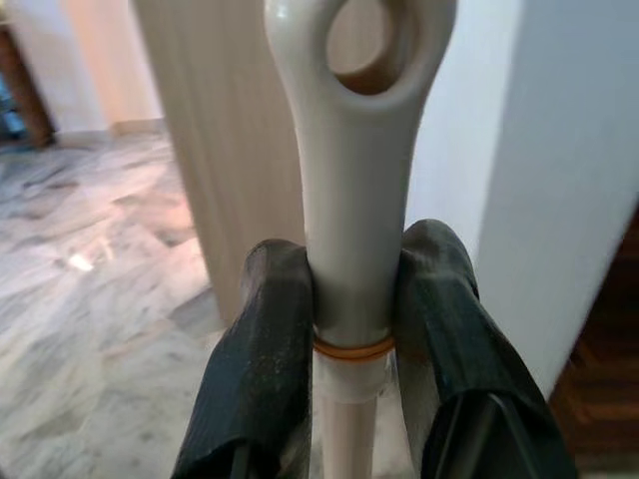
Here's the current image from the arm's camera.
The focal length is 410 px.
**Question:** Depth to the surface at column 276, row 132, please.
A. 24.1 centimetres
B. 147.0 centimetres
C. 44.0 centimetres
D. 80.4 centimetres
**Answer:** D

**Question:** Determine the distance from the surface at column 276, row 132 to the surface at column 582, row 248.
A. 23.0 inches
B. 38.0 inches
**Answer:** A

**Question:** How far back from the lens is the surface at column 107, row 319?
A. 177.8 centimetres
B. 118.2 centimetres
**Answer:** B

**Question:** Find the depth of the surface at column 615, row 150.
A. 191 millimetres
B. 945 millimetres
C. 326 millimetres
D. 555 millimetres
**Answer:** C

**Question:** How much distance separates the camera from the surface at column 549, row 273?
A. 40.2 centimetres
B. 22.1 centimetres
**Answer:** A

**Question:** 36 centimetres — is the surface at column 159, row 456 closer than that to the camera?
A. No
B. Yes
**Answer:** A

